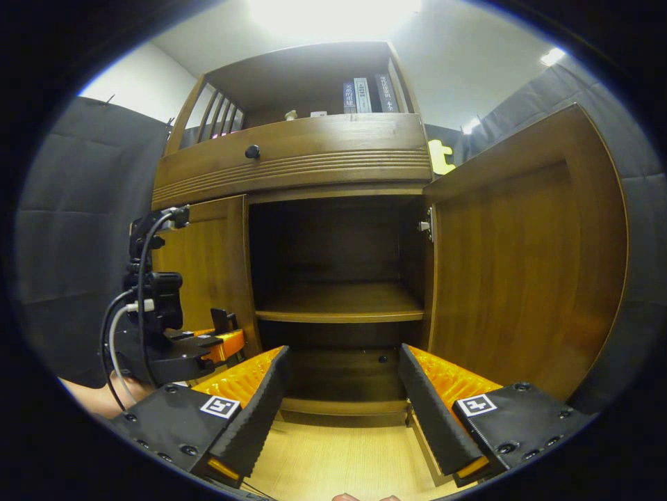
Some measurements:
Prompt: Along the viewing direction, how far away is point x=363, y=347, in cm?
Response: about 75.3cm

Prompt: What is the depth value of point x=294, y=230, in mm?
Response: about 706mm

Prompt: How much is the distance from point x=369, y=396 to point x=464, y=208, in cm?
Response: about 53.5cm

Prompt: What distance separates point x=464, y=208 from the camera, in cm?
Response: about 21.3cm

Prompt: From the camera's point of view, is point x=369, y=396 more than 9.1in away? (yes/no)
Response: yes

